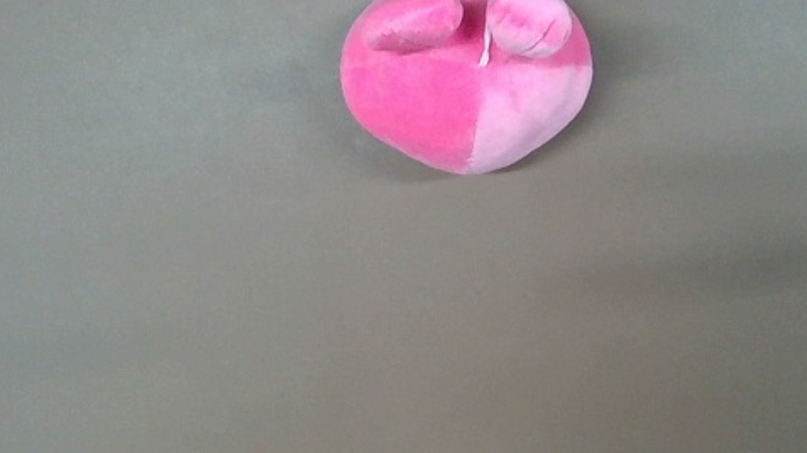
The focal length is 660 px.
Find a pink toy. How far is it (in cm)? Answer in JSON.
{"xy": [466, 65], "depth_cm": 44.9}
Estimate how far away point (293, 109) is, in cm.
55.4
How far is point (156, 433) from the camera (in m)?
0.624
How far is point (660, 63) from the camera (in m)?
0.538
